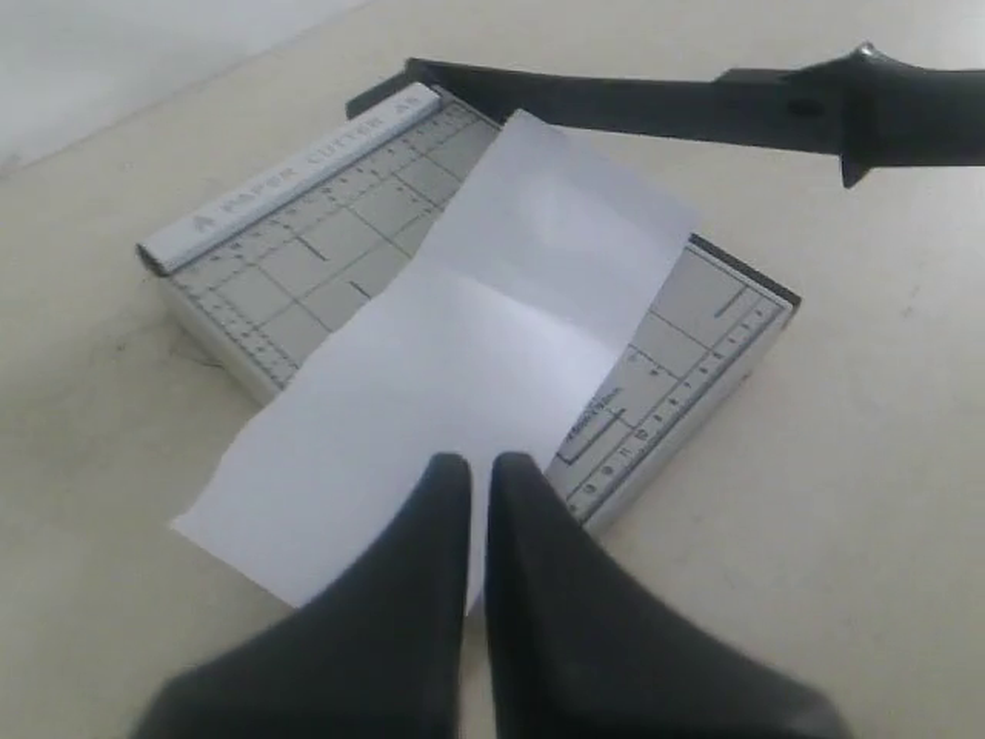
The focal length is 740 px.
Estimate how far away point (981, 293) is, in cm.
36.8
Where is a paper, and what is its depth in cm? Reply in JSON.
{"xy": [480, 354], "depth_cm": 29.8}
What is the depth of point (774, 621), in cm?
27.5
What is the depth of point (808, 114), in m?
0.27
